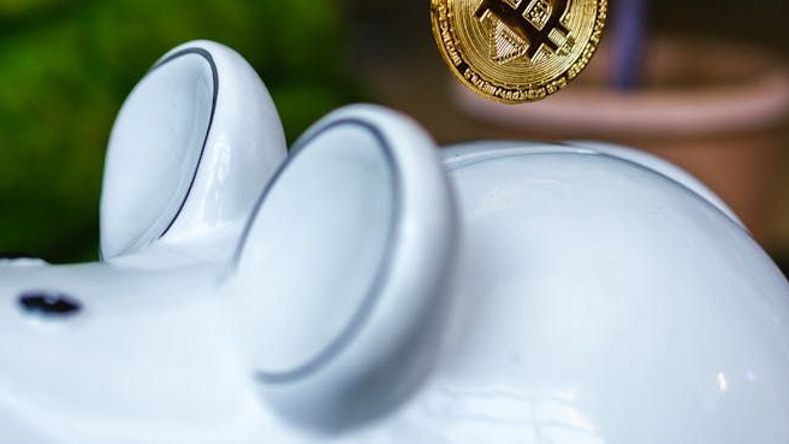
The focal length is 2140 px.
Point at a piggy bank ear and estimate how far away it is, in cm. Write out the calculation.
Location: (348, 268)
Endpoints: (315, 427), (381, 108)
Size in pixels = sqrt((381 - 315)**2 + (427 - 108)**2) = 326 px
True size ~ 5.9 cm
Distance = focal length * true size / size in pixels = 2140 * 5.9 / 326 = 38.7 cm
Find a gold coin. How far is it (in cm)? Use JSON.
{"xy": [514, 12], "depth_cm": 48.0}
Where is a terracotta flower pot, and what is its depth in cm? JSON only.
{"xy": [676, 113], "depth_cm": 66.8}
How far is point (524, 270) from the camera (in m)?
0.412
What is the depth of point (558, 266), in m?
0.413
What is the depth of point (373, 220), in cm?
38.5
